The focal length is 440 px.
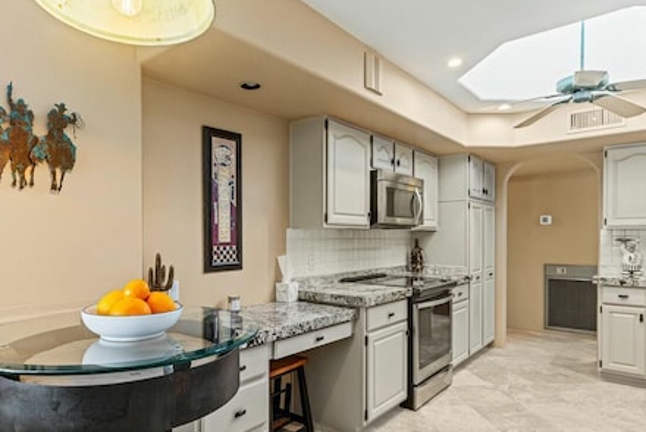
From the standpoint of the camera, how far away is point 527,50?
3.53 m

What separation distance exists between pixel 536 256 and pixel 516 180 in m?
1.13

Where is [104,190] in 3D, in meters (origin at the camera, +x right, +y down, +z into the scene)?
(-1.00, -0.12, 1.91)

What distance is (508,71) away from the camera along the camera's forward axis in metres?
3.78

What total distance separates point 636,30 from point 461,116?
1407 millimetres

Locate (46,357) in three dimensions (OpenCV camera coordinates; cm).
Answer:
(-69, 35, 100)

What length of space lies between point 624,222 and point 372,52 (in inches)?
122

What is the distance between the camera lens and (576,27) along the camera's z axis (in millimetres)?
3154

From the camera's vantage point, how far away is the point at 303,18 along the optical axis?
2.28 m

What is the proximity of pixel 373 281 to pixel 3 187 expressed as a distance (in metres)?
2.79

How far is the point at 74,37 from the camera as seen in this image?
1818 mm

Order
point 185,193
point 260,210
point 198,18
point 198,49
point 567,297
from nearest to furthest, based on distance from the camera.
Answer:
point 198,18 → point 198,49 → point 185,193 → point 260,210 → point 567,297

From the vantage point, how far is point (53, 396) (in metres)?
0.91

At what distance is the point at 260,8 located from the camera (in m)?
2.01

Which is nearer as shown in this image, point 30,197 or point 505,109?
point 30,197

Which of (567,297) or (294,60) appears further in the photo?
(567,297)

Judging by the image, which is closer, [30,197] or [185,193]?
[30,197]

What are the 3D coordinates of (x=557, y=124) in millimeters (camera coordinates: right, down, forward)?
(2143, -836, 4328)

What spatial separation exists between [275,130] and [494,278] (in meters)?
3.48

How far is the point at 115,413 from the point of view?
36.9 inches

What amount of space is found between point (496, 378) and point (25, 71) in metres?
4.30

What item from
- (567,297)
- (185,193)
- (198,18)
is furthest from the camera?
(567,297)

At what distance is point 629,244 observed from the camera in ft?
14.8
